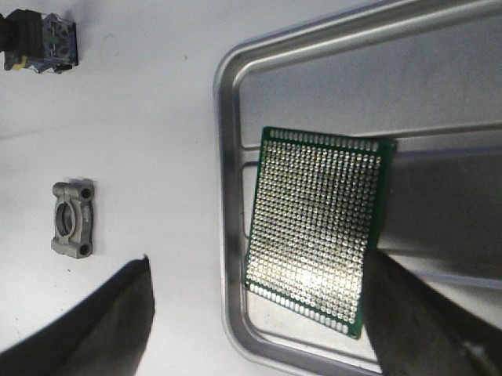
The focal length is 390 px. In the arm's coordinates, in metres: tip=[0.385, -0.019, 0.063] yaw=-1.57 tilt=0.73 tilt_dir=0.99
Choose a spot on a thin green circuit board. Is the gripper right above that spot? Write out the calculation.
Thin green circuit board: at (319, 192)
Spot straight below the gripper: (339, 255)
Error right in the picture ≈ -0.008 m
Error up in the picture ≈ 0.026 m
Picture right, in the arm's axes = (cos(yaw), sin(yaw)) = (cos(-1.57), sin(-1.57)) = (0.001, -1.000)
Picture up, in the arm's axes = (-sin(yaw), cos(yaw)) = (1.000, 0.001)
Move = error right × picture right + error up × picture up = -0.008 × (0.001, -1.000) + 0.026 × (1.000, 0.001) = (0.026, 0.008) m
Target = tip + move = (0.385, -0.019) + (0.026, 0.008) = (0.411, -0.011) m
Length of the move = √(0.026² + 0.008²) = 0.027 m
Lined up (within 0.02 m)? 0.027 ≥ 0.02, so no
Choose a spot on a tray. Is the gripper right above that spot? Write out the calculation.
Tray: at (405, 70)
Spot straight below the gripper: (339, 255)
Error right in the picture ≈ 0.028 m
Error up in the picture ≈ 0.071 m
Picture right, in the arm's axes = (cos(yaw), sin(yaw)) = (cos(-1.57), sin(-1.57)) = (0.001, -1.000)
Picture up, in the arm's axes = (-sin(yaw), cos(yaw)) = (1.000, 0.001)
Move = error right × picture right + error up × picture up = 0.028 × (0.001, -1.000) + 0.071 × (1.000, 0.001) = (0.071, -0.028) m
Target = tip + move = (0.385, -0.019) + (0.071, -0.028) = (0.456, -0.047) m
Length of the move = √(0.071² + (-0.028)²) = 0.076 m
Lined up (within 0.02 m)? 0.076 ≥ 0.02, so no
